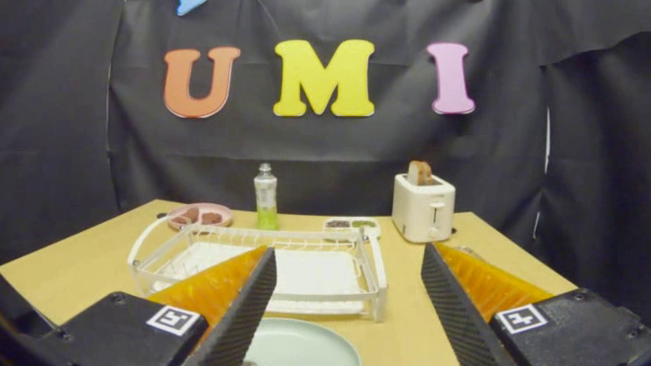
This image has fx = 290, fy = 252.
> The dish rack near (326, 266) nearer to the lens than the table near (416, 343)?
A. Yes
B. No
B.
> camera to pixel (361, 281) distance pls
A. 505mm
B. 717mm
A.
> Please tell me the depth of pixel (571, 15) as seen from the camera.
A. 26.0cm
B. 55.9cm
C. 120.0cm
B.
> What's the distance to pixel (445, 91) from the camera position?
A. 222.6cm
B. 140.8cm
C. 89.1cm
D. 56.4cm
C.
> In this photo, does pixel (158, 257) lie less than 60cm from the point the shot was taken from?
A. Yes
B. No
A.
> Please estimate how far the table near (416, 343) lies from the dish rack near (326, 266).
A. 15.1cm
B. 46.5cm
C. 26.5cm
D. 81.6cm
C.
